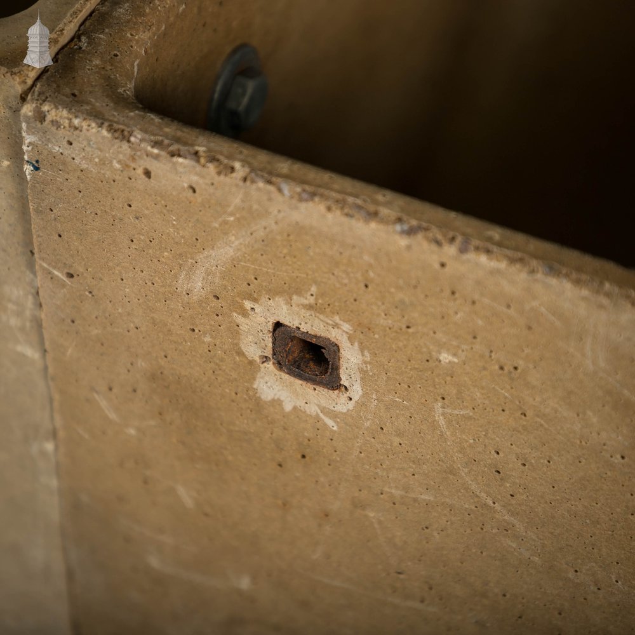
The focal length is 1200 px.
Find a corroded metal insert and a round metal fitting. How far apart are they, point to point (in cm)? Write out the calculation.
Corroded metal insert: at (306, 356), depth: about 30.5 cm
Round metal fitting: at (237, 93), depth: about 36.8 cm
Difference across the image: about 8.1 cm
Depth difference = 36.8 - 30.5 = 6.3 cm
Straight-line distance = sqrt(difference across the image^2 + depth difference^2) = sqrt(8.1^2 + 6.3^2) = 10.3 cm
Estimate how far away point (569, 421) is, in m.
0.28
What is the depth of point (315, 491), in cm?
33.6
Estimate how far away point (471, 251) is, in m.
0.26
